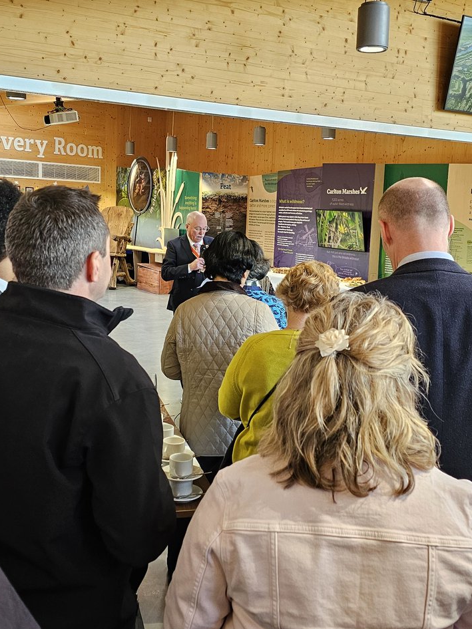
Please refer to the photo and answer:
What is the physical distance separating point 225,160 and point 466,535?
48.7 feet

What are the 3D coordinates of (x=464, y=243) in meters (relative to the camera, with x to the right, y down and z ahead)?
(3.28, -1.02, 8.93)

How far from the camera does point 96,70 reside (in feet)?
13.2

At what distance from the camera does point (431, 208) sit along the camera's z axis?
1.96 m

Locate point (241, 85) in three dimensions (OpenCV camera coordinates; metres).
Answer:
(0.05, -1.75, 4.62)

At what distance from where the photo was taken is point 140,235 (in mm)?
15088

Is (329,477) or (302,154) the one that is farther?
(302,154)

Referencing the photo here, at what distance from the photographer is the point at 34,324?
1.37m

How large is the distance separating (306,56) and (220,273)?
8.69 ft

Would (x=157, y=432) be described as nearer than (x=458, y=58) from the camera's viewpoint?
Yes

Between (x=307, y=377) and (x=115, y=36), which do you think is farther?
(x=115, y=36)

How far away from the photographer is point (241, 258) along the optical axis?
307 cm

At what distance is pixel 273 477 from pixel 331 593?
0.21m

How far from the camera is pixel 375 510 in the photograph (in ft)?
3.52

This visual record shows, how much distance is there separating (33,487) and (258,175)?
12945mm

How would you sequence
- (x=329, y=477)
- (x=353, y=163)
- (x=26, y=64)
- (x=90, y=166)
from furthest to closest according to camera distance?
(x=90, y=166)
(x=353, y=163)
(x=26, y=64)
(x=329, y=477)

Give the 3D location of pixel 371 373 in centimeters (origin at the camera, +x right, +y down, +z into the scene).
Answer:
(24, 10, 109)

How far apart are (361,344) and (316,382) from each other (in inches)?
4.1

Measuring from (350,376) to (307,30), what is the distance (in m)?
4.48

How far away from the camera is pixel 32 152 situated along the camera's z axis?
15019 mm

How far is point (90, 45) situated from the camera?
13.0 feet

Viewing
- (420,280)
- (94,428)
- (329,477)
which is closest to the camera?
(329,477)

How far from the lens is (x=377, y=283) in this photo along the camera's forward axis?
1924 millimetres
